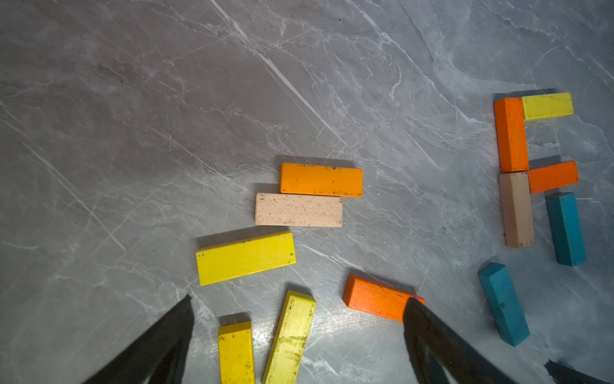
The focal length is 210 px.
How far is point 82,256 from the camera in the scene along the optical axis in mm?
185

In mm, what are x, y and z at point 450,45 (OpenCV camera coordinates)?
(193, -173, 277)

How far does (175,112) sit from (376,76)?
0.724ft

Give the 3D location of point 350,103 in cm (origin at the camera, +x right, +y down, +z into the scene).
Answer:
(5.7, -9.1, 24.3)

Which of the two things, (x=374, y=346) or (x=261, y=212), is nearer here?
(x=261, y=212)

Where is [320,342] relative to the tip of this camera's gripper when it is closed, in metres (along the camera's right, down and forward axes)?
(0.020, 0.099, 0.129)

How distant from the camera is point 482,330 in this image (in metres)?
0.268

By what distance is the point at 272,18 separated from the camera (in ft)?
0.754

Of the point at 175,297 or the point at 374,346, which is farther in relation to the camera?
the point at 374,346

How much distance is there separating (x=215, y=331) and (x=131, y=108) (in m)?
0.210

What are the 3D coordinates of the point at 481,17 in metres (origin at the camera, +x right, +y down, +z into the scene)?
(0.245, -0.217, 0.290)

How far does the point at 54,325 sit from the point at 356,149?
12.29 inches

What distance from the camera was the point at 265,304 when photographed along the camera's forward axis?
21.5cm

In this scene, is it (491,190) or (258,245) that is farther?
(491,190)

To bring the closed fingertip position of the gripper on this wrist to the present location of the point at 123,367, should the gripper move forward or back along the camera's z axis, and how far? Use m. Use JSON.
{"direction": "back", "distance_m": 0.037}

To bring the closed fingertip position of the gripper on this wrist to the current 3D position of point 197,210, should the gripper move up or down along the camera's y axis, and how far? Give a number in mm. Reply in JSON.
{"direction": "up", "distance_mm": 31}

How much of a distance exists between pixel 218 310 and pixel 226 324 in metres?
0.015

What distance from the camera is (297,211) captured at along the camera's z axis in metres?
0.211

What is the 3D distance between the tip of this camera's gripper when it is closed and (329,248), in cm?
13.9

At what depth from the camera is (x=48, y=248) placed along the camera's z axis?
18.1 cm

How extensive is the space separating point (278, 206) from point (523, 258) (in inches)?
13.18

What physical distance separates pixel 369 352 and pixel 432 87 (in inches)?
11.81

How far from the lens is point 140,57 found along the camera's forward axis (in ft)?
0.662

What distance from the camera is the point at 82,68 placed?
19.2cm

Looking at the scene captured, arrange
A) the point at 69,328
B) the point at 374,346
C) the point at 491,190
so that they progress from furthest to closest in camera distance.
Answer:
the point at 491,190, the point at 374,346, the point at 69,328

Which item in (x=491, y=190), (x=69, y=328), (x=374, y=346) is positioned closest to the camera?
(x=69, y=328)

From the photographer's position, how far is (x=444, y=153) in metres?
0.266
